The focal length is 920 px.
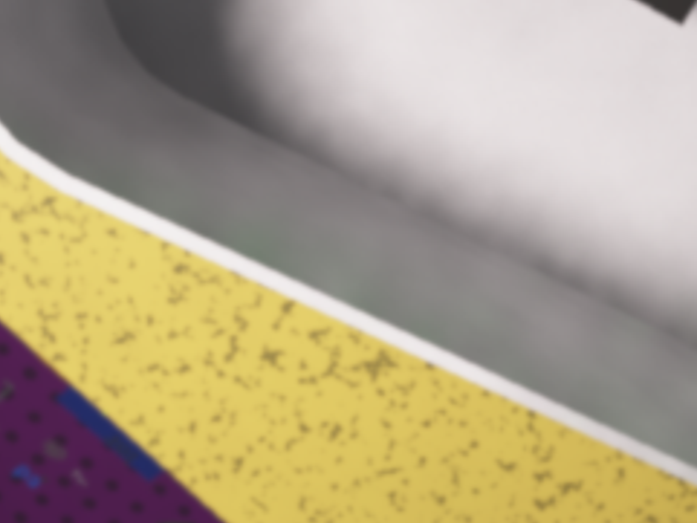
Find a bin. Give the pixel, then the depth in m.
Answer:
[588,163], 0.216 m

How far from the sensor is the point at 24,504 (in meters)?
1.049

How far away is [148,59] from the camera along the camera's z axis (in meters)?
0.220

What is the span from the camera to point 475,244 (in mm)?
224

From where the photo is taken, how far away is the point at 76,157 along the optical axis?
0.546 ft

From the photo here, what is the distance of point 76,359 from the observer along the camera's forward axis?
0.839 feet
